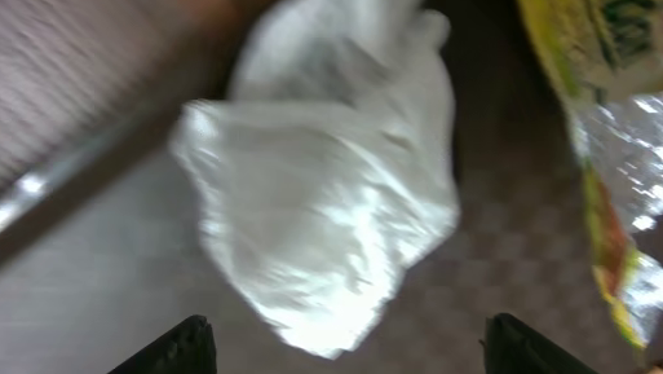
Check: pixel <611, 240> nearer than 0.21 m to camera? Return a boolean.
True

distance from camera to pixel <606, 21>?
About 0.118 m

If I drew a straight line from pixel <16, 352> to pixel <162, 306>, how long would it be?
About 0.046 m

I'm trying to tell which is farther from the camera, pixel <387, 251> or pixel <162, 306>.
Pixel <162, 306>

